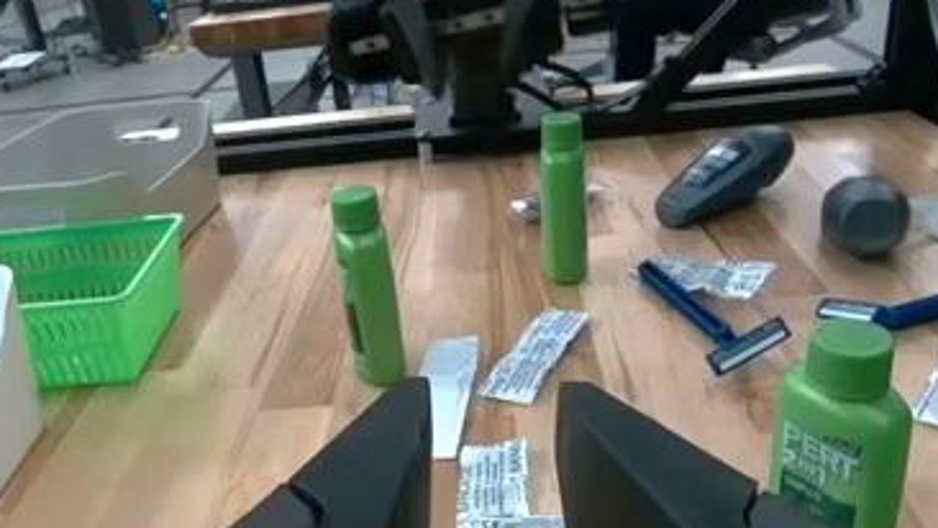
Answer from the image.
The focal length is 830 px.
Which way should I jog the tool to line it up with the small green bottle at x=559, y=124, left or right?
Right.

how far in front of the tool tip is the small green bottle at x=559, y=124, along the approach
Report lengths in centimeters.
36.3 cm.

